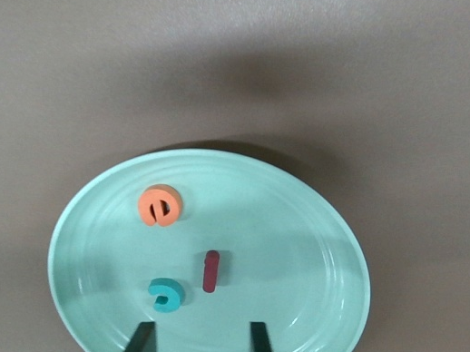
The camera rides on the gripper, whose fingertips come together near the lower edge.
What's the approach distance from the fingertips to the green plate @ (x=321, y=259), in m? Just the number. 0.050
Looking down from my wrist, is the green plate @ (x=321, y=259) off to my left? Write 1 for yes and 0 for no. 0
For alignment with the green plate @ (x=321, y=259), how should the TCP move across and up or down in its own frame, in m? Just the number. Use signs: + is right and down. [0.069, -0.027]
